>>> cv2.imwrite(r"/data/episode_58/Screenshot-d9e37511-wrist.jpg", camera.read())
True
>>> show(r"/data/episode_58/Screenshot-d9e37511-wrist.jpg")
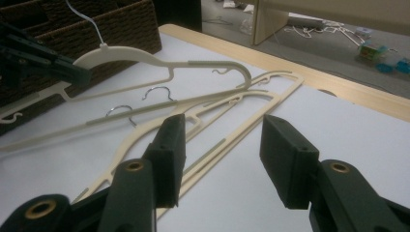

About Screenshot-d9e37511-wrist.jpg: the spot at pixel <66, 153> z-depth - 314 millimeters
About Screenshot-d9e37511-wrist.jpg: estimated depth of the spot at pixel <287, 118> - 336 millimeters
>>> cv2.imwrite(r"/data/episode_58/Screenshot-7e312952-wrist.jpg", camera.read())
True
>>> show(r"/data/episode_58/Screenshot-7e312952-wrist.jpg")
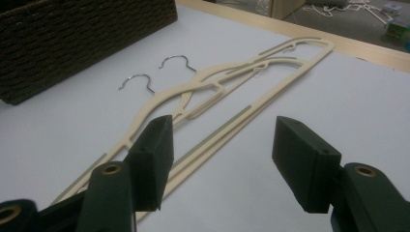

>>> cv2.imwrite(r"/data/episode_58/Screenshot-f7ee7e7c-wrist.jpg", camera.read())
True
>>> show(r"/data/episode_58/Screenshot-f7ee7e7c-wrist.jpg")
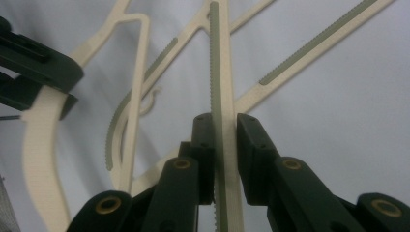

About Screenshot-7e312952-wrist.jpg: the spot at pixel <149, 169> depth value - 72 millimeters
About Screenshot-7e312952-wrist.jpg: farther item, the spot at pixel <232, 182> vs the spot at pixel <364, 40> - the spot at pixel <364, 40>
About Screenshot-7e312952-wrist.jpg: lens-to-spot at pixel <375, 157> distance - 222 millimeters
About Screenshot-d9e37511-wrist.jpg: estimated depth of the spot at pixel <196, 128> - 331 millimeters
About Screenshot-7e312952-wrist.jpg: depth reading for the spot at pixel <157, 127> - 91 millimeters
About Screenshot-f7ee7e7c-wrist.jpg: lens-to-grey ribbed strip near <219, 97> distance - 93 millimeters
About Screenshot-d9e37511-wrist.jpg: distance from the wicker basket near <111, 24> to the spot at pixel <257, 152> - 362 millimeters
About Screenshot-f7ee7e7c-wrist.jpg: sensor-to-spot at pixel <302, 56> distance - 153 millimeters
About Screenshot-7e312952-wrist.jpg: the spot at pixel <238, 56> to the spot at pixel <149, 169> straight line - 335 millimeters
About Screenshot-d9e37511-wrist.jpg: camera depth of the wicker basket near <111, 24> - 408 millimeters
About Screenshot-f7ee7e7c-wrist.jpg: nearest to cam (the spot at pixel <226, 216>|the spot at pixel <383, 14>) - the spot at pixel <226, 216>
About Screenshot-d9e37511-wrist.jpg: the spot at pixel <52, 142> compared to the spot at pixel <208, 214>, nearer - the spot at pixel <208, 214>
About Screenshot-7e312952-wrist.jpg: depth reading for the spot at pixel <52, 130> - 298 millimeters
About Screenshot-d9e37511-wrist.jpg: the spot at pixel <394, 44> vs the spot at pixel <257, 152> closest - the spot at pixel <257, 152>
